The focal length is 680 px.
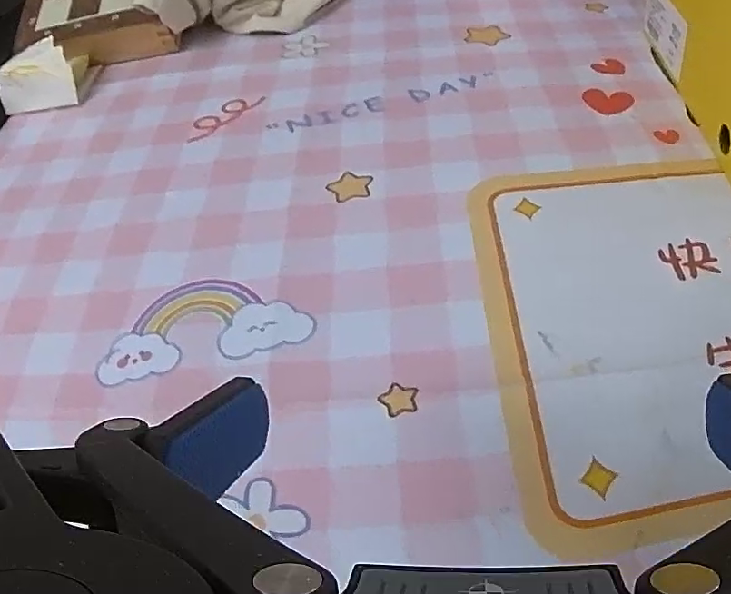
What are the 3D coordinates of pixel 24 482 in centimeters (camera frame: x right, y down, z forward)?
(-4.6, 2.5, 8.0)

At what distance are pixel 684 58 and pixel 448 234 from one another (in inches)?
8.30

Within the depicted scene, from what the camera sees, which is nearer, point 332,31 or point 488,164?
point 488,164

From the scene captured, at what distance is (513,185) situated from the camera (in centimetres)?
35.7

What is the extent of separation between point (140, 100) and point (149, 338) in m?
0.241

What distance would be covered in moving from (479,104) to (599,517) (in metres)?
0.279

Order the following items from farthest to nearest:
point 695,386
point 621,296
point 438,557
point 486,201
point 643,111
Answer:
point 643,111
point 486,201
point 621,296
point 695,386
point 438,557

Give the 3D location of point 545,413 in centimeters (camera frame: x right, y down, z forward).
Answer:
(6.9, 4.7, 25.9)

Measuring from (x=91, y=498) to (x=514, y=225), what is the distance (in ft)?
0.909

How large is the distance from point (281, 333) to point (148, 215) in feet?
0.428

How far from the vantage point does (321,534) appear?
238 millimetres

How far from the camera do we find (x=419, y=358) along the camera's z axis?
0.940ft

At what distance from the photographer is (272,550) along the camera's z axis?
7.2cm

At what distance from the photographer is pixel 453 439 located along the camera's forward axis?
0.258 m

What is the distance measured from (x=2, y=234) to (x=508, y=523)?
1.125 feet

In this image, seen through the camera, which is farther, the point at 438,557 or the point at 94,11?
the point at 94,11

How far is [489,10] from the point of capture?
518 millimetres

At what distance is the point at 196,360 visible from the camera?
11.87 inches

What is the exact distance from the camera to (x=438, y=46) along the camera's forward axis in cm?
47.9

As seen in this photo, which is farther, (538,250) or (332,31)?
(332,31)

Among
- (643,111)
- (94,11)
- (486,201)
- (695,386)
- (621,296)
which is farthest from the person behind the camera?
(94,11)

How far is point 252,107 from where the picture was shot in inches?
17.63

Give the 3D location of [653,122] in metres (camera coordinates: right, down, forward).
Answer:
(0.177, -0.108, 0.384)
